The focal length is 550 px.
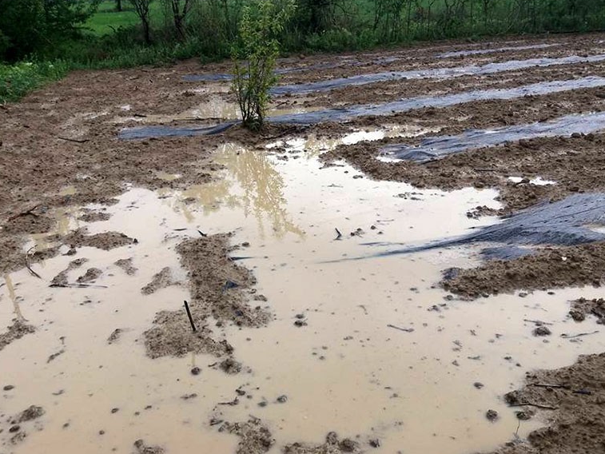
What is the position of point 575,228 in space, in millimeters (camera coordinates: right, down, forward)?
(2385, 11, 4907)

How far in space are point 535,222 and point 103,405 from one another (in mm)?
3884

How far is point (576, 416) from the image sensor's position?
3.00 metres

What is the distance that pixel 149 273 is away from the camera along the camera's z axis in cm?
463

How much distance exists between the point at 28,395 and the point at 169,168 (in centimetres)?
417

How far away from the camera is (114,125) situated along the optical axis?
29.9 feet

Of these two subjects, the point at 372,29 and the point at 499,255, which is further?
the point at 372,29

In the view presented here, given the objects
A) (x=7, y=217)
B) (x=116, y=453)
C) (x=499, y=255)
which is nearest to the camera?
(x=116, y=453)

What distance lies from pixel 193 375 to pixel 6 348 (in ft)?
4.60

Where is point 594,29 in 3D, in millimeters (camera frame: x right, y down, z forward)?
(9561, -6461, 18402)

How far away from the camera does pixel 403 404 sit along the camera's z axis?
10.4ft

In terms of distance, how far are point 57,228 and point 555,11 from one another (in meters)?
18.6

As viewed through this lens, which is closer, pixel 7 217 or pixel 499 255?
pixel 499 255

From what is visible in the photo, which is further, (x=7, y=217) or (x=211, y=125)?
(x=211, y=125)

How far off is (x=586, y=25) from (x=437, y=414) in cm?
1929

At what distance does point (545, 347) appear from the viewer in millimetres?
3594

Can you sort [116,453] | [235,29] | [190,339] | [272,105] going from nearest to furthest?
[116,453], [190,339], [272,105], [235,29]

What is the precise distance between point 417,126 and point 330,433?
6.25 meters

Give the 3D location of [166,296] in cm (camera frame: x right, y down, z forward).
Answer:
(-106, 54, 431)

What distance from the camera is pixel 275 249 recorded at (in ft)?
16.3

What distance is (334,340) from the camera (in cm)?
372

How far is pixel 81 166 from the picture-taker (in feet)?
23.8

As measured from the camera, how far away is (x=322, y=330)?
3.83 metres
